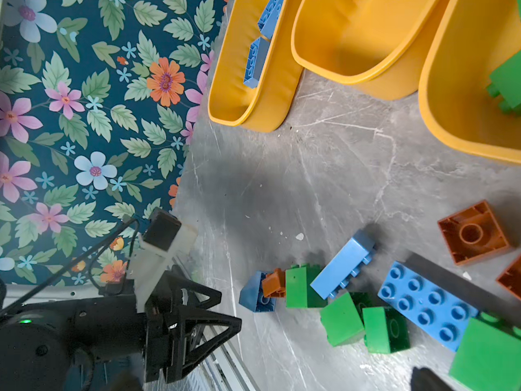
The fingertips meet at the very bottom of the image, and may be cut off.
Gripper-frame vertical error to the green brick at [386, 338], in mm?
down by 76 mm
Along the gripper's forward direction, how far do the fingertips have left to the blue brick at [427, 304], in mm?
90 mm
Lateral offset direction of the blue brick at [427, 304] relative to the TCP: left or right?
right
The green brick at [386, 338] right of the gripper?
yes
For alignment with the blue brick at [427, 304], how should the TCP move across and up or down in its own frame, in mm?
right by 114 mm, down by 50 mm
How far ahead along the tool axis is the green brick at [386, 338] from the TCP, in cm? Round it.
8 cm
